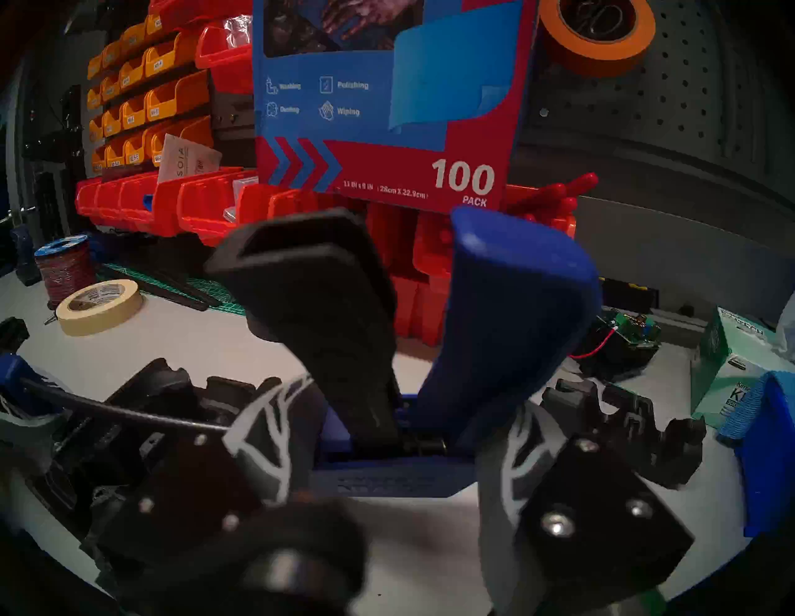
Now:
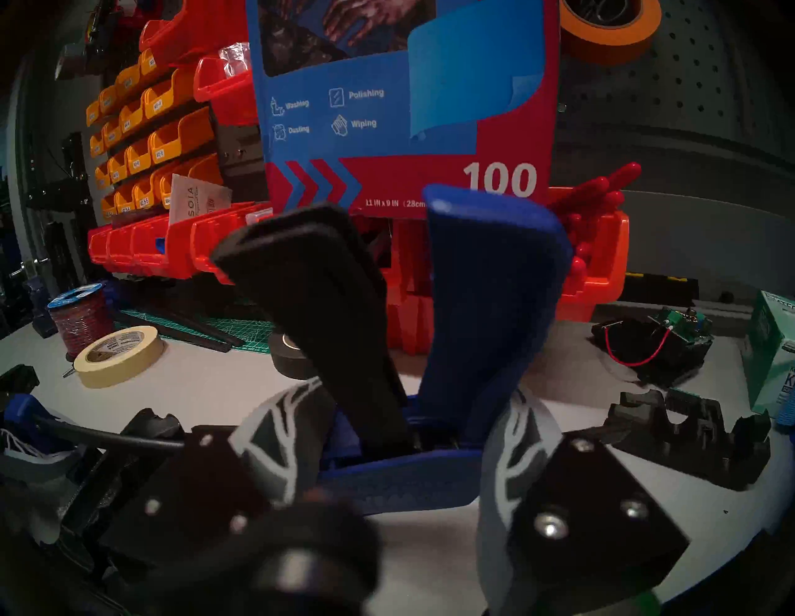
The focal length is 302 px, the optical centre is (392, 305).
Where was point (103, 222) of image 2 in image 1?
[92, 174]
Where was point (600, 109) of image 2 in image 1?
[580, 118]
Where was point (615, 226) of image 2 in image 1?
[564, 229]
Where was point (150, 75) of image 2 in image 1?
[155, 35]
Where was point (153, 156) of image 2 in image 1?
[148, 113]
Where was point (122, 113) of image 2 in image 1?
[123, 69]
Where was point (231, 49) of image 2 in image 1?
[236, 20]
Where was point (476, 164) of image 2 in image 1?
[443, 161]
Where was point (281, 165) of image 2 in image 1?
[270, 140]
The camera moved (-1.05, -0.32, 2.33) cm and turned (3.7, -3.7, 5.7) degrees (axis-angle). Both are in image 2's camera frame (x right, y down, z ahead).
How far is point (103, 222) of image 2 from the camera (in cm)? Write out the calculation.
Same point in image 1: (92, 174)
Lens distortion: too large to triangulate
Depth: about 58.5 cm
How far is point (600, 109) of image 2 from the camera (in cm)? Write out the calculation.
Same point in image 1: (580, 118)
Lens distortion: too large to triangulate
Depth: about 25.8 cm
